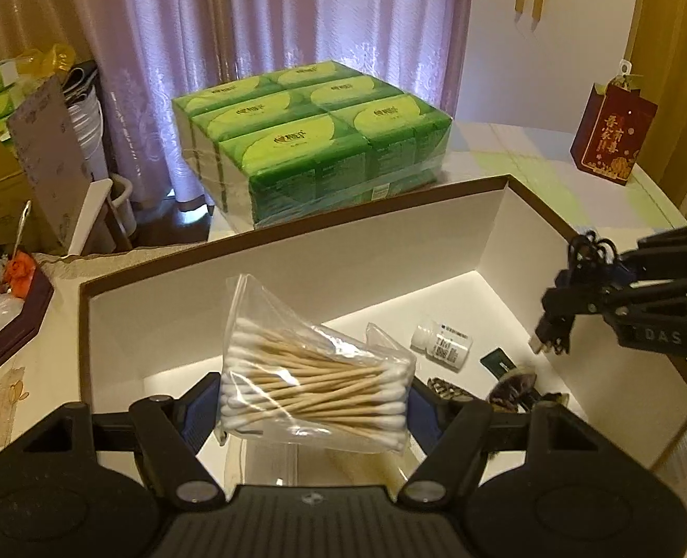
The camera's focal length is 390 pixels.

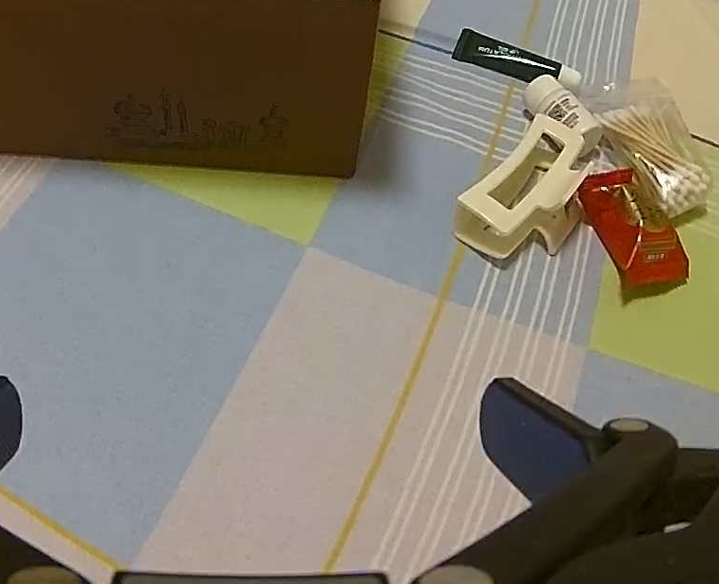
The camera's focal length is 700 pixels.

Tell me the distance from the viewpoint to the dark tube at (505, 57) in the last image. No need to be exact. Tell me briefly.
Looks like 417 mm.
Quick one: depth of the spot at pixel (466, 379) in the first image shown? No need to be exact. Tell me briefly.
306 mm or so.
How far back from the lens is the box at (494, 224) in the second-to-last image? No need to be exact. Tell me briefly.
Close to 346 mm.
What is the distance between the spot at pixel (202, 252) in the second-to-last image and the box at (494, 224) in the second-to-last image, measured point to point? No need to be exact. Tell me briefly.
Close to 259 mm.
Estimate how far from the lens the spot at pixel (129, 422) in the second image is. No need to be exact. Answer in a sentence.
I'd say 288 mm.
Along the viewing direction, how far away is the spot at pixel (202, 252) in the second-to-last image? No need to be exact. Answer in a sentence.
I'd say 229 mm.
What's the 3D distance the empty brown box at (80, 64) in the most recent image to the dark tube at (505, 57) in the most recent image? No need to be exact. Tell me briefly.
About 256 mm, straight-line.
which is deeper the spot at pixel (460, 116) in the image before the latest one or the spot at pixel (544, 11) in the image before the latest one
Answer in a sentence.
The spot at pixel (460, 116) in the image before the latest one is deeper.
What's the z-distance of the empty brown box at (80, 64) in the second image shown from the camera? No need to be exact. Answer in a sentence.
I'd say 298 mm.
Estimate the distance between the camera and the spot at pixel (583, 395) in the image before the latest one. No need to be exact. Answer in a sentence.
It's roughly 282 mm from the lens.
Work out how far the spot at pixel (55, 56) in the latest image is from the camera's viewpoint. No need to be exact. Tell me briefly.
291 mm.
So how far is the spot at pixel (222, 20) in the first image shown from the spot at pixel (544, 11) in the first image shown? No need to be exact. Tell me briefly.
Somewhere around 1012 mm.
